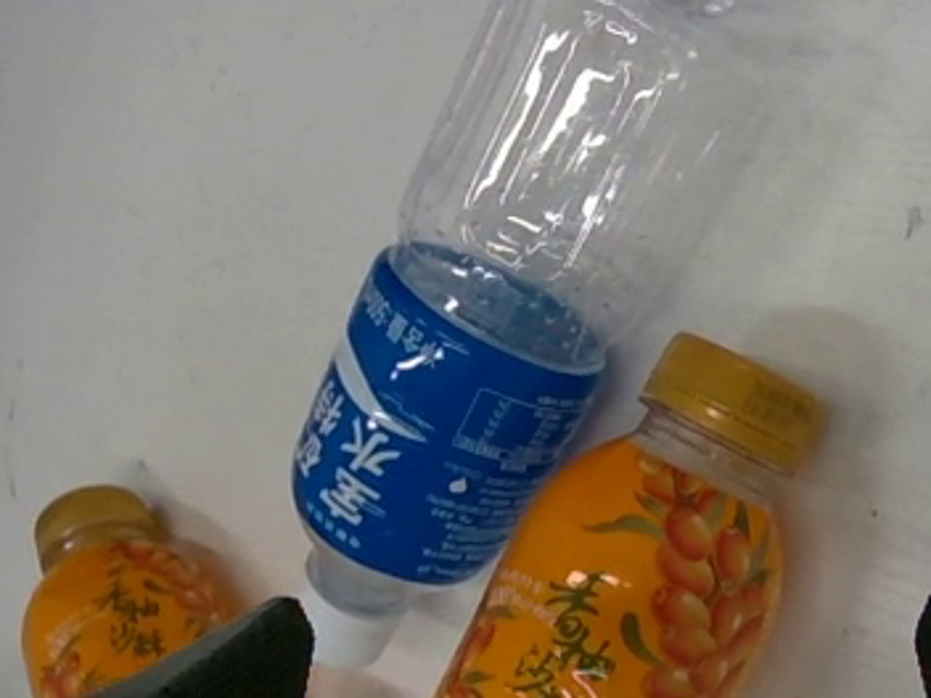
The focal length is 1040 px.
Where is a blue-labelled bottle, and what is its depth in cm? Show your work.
Pixel: (564, 189)
Edge pixels: (395, 246), (613, 342)
Span in pixels = √((613 - 395)² + (342 - 246)²) = 238 px
Real span ≈ 5.8 cm
Depth = focal length × real span / span in pixels = 1040 × 5.8 / 238 = 25.3 cm
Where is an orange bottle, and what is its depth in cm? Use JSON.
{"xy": [122, 598], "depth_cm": 33.2}
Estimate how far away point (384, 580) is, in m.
0.264
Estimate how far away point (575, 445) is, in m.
0.288
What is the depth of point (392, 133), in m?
0.317
